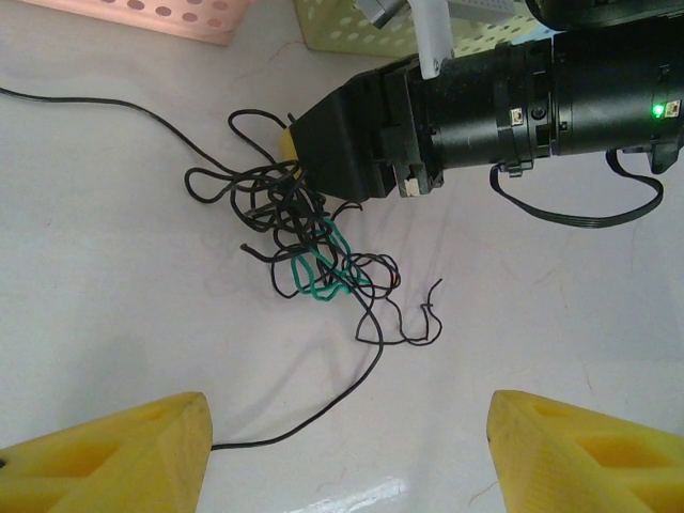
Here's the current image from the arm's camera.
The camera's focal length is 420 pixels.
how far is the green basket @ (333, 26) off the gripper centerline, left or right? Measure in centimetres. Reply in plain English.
The TCP must translate sideways to align with the green basket @ (333, 26), by 0.9 centimetres left.

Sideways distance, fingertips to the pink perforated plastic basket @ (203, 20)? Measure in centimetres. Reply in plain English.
Measured sideways from the fingers, the position of the pink perforated plastic basket @ (203, 20) is 8.7 centimetres left.

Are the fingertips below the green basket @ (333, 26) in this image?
Yes.

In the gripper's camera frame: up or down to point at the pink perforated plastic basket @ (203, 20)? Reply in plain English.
Per the wrist feed, pointing the jaws at the pink perforated plastic basket @ (203, 20) needs a move up.

